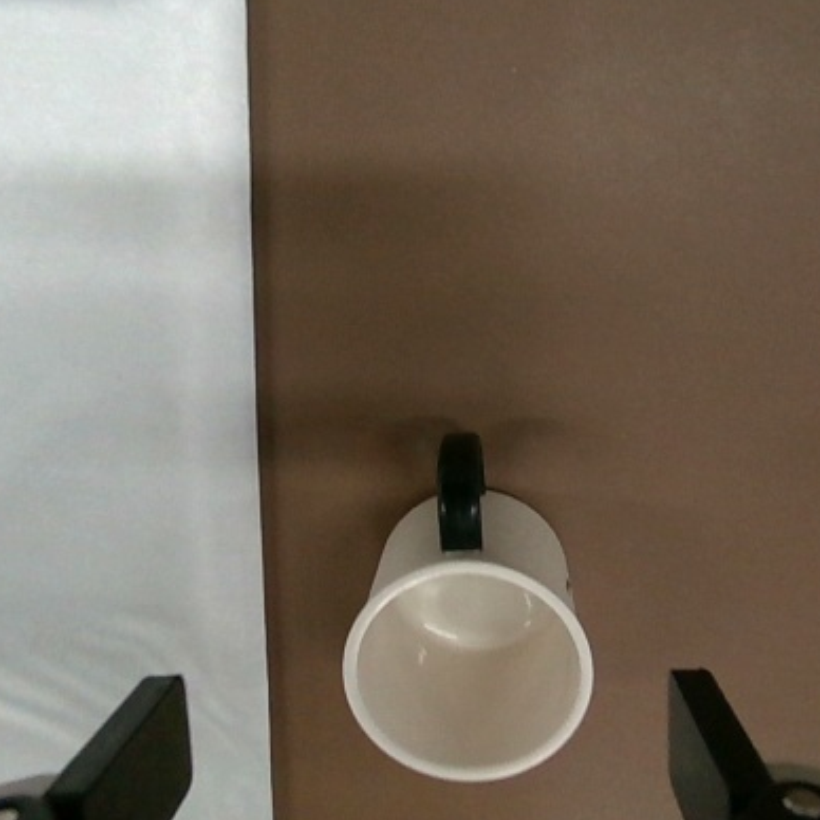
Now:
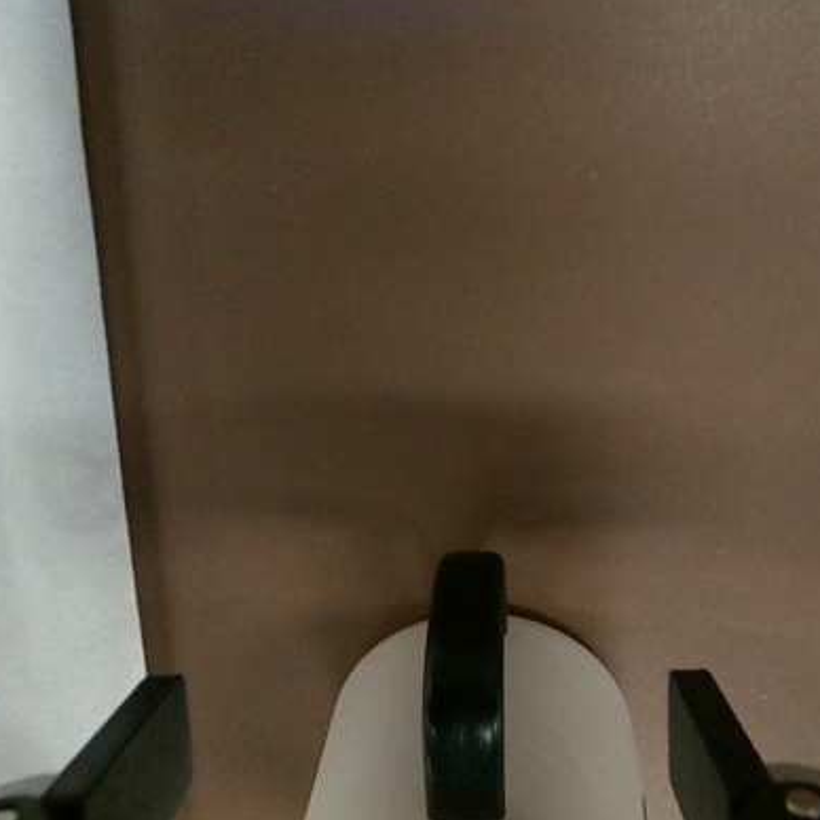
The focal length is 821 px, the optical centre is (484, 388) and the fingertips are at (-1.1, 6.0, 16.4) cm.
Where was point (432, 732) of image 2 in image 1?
[443, 510]
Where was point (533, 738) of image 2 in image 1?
[500, 533]
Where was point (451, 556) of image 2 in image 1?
[448, 436]
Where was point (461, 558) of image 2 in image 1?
[454, 436]
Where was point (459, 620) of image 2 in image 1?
[455, 460]
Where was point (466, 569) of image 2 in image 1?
[457, 440]
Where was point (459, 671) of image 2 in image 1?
[458, 475]
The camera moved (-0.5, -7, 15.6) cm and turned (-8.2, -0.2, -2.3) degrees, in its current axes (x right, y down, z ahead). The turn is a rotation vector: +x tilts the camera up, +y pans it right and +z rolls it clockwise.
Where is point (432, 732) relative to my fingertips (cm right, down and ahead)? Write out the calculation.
In image 1: (443, 510)
Lens distortion: small
With the camera's turn undone = (443, 510) rotated by (8.2, 0.2, 2.3) degrees = (444, 390)
Shift in y = 390 - 732 = -342 px
Pixels from centre = 390 - 388 = 2 px
Depth = (focal length · move down - pixels from centre · move ahead) / shift = (821 · (-7) - 2 · 15.6) / (-342) = (-5747 - 31.2) / (-342) = -5778.2 / (-342) = 16.9 cm
Right of the camera = (x - centre x) · depth / focal length = (432 - 484) · 16.9 / 821 = -1.1 cm
Down from the camera = (y - centre y) · depth / focal length = (732 - 388) · 16.9 / 821 = 7.1 cm
From the fingertips = (right, down, depth) - fingertips = (-1.1, 7.1, 16.9) - (-1.1, 6.0, 16.4) = (0.0, 1.1, 0.5) cm
Between the fingers? maybe
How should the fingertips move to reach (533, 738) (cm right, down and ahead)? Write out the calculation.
In image 1: (500, 533)
Lens distortion: small
With the camera's turn undone = (500, 533) rotated by (8.2, 0.2, 2.3) degrees = (499, 415)
Shift in y = 415 - 738 = -323 px
Pixels from centre = 415 - 388 = 27 px
Depth = (focal length · move down - pixels from centre · move ahead) / shift = (821 · (-7) - 27 · 15.6) / (-323) = (-5747 - 421.2) / (-323) = -6168.2 / (-323) = 19.1 cm
Right of the camera = (x - centre x) · depth / focal length = (533 - 484) · 19.1 / 821 = 1.1 cm
Down from the camera = (y - centre y) · depth / focal length = (738 - 388) · 19.1 / 821 = 8.1 cm
From the fingertips = (right, down, depth) - fingertips = (1.1, 8.1, 19.1) - (-1.1, 6.0, 16.4) = (2.2, 2.1, 2.7) cm
Between the fingers? no
